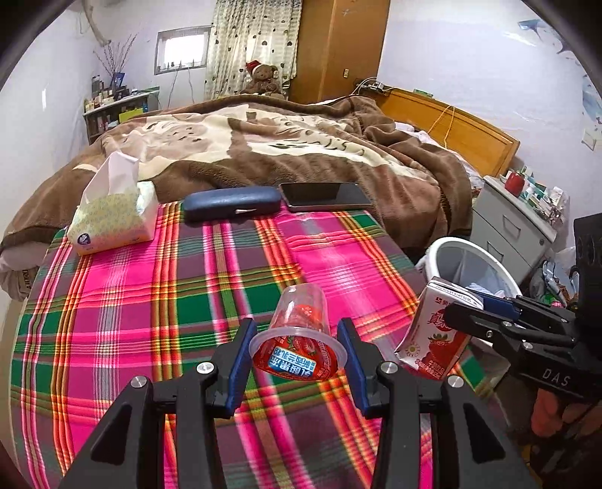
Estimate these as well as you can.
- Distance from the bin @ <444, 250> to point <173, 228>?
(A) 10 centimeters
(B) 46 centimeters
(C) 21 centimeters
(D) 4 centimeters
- B
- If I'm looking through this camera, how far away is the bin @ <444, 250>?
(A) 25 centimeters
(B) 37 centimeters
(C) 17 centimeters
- B
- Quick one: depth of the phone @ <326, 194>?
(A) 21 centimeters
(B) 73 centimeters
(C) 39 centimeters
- C
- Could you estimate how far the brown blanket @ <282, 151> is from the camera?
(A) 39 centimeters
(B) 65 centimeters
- B
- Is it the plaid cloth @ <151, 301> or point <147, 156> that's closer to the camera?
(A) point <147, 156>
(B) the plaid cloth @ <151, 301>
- B
